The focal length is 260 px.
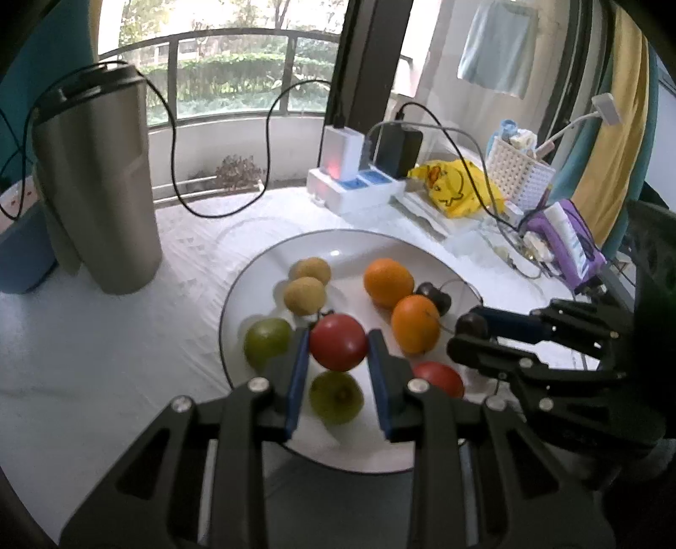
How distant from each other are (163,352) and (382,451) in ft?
0.472

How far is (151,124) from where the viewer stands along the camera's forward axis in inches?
44.26

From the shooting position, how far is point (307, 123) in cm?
156.3

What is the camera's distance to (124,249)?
5.38 inches

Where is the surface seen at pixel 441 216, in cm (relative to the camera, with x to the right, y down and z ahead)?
(12.2, -6.5, 27.6)

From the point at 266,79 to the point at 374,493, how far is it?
1.933m

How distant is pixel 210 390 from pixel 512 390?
166mm

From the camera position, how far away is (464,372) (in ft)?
0.491

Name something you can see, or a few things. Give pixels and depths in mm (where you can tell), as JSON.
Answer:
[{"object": "steel tumbler", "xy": [97, 190]}, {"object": "dark cherry", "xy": [432, 296]}, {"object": "red tomato", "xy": [439, 378]}, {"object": "white plate", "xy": [346, 249], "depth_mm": 207}]

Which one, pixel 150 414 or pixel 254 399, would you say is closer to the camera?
pixel 254 399

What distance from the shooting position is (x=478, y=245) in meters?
0.283

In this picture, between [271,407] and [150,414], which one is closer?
[271,407]

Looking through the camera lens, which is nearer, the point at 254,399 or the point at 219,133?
the point at 254,399

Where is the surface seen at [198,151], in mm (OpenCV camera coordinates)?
(-877, -773, 1361)

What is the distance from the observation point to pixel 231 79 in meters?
1.223

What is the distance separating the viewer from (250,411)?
0.064 metres

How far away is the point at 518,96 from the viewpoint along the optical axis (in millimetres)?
856
